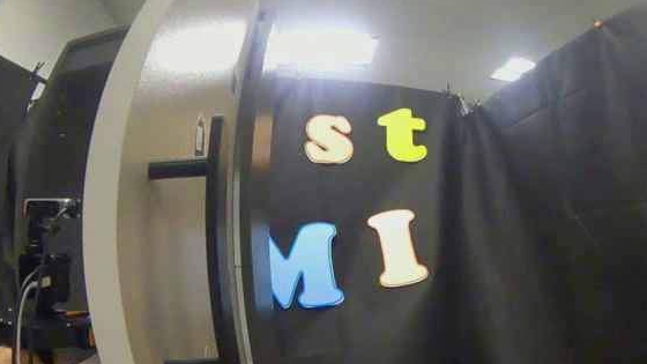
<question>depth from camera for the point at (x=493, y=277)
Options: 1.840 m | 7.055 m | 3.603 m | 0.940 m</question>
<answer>0.940 m</answer>
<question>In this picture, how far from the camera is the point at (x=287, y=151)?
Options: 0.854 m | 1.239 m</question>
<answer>1.239 m</answer>
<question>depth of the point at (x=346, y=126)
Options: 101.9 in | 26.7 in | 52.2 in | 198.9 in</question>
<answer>52.2 in</answer>
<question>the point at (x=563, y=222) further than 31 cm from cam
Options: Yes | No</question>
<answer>Yes</answer>
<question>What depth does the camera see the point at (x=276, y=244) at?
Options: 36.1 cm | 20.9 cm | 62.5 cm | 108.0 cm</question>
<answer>108.0 cm</answer>
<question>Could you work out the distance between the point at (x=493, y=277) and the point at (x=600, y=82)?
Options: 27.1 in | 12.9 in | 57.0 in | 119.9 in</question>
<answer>27.1 in</answer>
